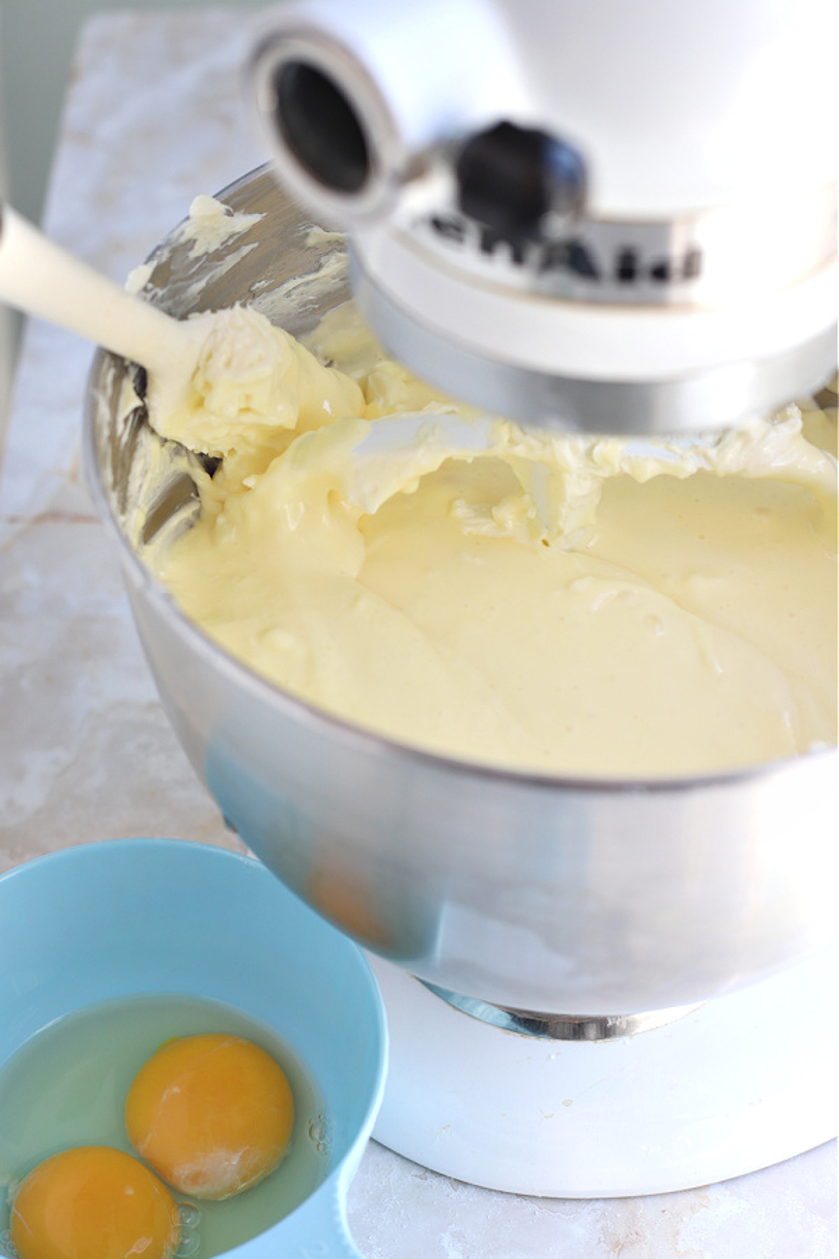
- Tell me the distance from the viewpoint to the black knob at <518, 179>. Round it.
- Roughly 39 centimeters from the viewpoint.
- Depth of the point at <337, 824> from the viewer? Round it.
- Depth: 49 centimeters.
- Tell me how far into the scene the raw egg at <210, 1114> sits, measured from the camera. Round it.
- That's 58 centimeters.
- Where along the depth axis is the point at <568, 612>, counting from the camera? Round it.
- The camera is 66 centimeters from the point at <568, 612>.
